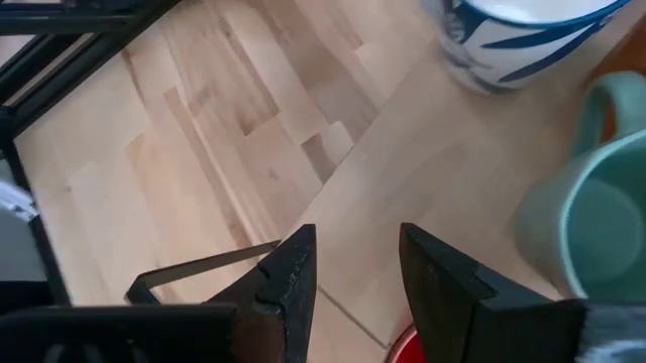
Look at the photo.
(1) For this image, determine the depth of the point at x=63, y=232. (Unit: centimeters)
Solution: Depth: 37.5cm.
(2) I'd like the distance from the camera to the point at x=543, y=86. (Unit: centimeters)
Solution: It's roughly 21.7cm from the lens.
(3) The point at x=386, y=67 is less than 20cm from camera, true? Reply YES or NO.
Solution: NO
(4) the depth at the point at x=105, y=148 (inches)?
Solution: About 14.6in.
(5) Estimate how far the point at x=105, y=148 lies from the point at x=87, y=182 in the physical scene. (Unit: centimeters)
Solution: Roughly 4.5cm in a straight line.
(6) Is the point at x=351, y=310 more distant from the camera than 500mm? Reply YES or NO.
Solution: NO
